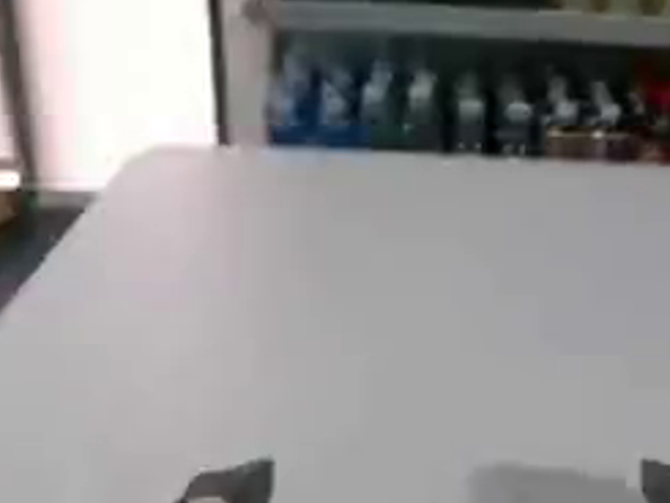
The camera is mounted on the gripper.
The camera depth at pixel 140,225 is 0.53 m.
When pixel 324,17 and pixel 140,405 are compared by camera distance, the farther is pixel 324,17.
Relative to the camera, pixel 447,179 sits at a depth of 0.58 m.
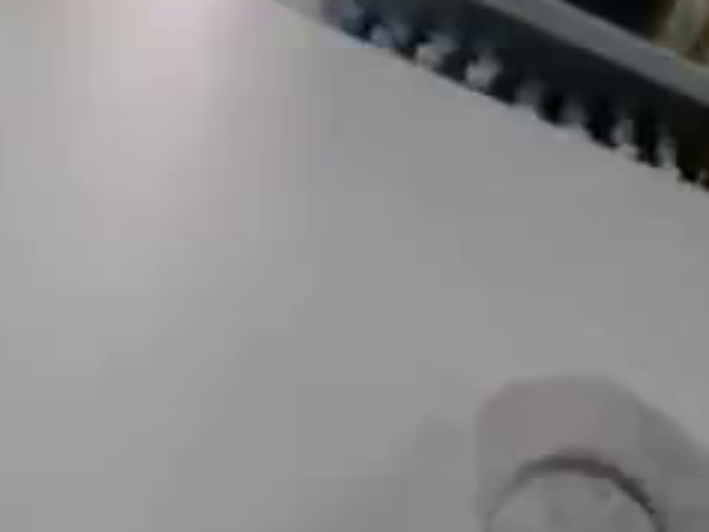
The camera depth at pixel 267,210 is 0.38 m.
When pixel 426,491 and pixel 417,138 are compared by camera distance, the farther is pixel 417,138.
Relative to the camera, pixel 157,509 sits at a depth of 0.23 m.
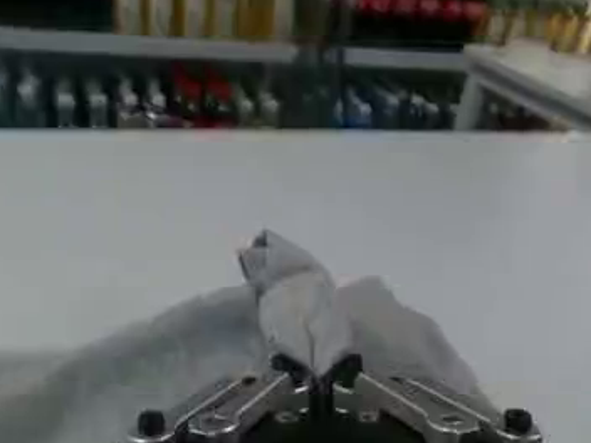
The camera depth at pixel 78,59 is 1.39 m.
When pixel 141,94 and pixel 489,37 are compared by camera distance, the farther is pixel 489,37.
Relative to the camera, pixel 548,69 sits at a depth of 1.22 m.
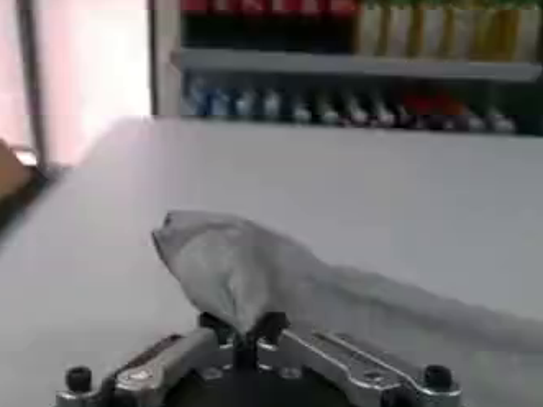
The camera depth at pixel 496,61 is 1.35 m.
When pixel 61,28 and pixel 369,91 are compared by camera distance, the farther is pixel 61,28.
Relative to the camera, pixel 232,128 sits at a depth of 0.61 m.
